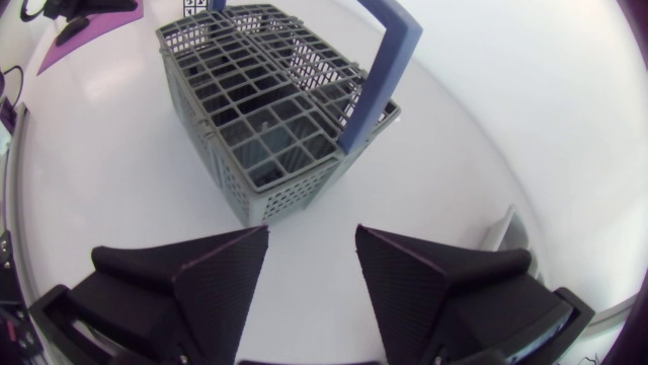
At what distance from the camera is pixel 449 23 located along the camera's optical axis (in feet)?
1.349

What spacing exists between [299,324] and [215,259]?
17.5 centimetres

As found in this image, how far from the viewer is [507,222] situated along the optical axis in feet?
0.866

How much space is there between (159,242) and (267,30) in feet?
0.792

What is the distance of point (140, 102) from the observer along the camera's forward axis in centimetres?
25.0

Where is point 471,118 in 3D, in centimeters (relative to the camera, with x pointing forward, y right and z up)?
(48.3, 40.2, 13.5)

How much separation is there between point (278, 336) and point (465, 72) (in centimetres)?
63.9

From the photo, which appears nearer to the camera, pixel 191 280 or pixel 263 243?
pixel 191 280

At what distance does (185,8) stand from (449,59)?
639 mm

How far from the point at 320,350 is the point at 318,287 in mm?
70

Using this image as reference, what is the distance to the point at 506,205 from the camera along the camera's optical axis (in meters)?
0.373

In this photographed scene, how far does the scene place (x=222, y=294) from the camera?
0.068 meters

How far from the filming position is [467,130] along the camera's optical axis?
0.444m

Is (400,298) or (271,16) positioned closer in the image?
(400,298)

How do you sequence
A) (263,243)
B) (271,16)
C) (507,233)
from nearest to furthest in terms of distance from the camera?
(263,243)
(271,16)
(507,233)

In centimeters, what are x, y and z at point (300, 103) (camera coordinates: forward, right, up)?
(16.1, -1.0, 4.8)

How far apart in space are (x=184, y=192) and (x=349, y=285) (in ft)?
0.664

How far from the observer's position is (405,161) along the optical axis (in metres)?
0.329

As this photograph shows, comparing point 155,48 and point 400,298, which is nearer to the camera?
point 400,298

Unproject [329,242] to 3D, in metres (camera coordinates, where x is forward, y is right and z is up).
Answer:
(0.240, 0.016, -0.077)

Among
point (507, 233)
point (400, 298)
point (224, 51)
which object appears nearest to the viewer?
point (400, 298)

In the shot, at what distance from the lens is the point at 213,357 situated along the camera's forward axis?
56mm

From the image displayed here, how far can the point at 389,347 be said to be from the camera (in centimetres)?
7.2
